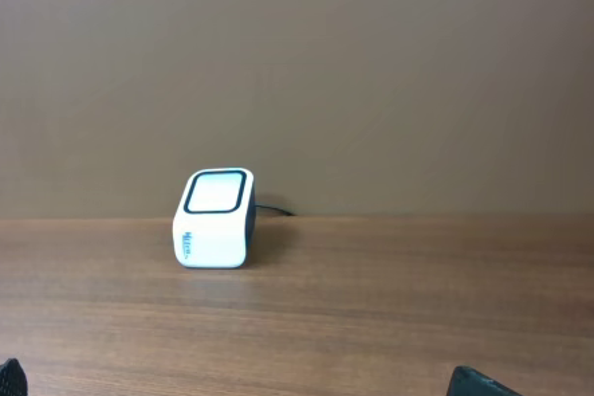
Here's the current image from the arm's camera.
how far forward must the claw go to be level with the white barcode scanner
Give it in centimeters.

About 40cm, forward only.

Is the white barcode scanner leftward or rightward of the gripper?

Confirmed: left.

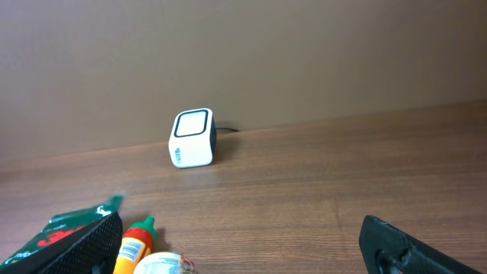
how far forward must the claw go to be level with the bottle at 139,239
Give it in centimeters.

About 15cm, forward only.

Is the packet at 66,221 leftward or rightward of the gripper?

Confirmed: left.

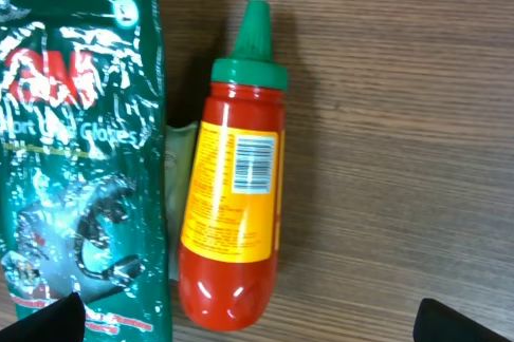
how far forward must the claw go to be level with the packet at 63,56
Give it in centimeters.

About 13cm, forward only.

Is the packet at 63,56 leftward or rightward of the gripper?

Confirmed: left.

